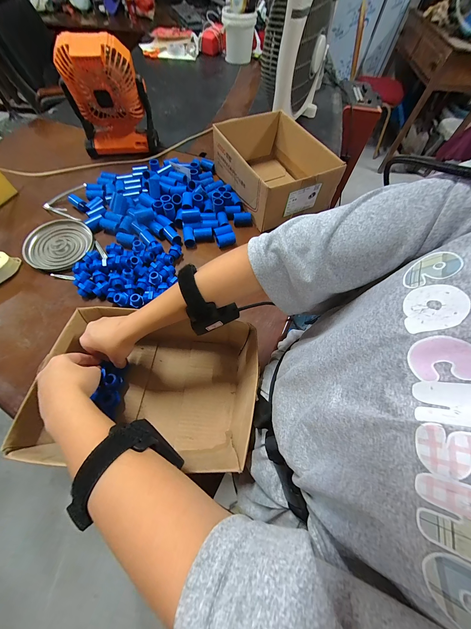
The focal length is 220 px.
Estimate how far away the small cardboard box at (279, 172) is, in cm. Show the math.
Opposite edges: (214, 169), (345, 169)
Physical span ≈ 35.5 cm
Apparent span = 345 − 214 = 131 px
Depth = focal length × physical span ÷ apparent span = 220 × 35.5 ÷ 131 = 59.6 cm
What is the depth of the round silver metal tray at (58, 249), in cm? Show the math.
Opposite edges: (22, 246), (92, 246)
Physical span ≈ 16.3 cm
Apparent span = 92 − 22 = 70 px
Depth = focal length × physical span ÷ apparent span = 220 × 16.3 ÷ 70 = 51.2 cm
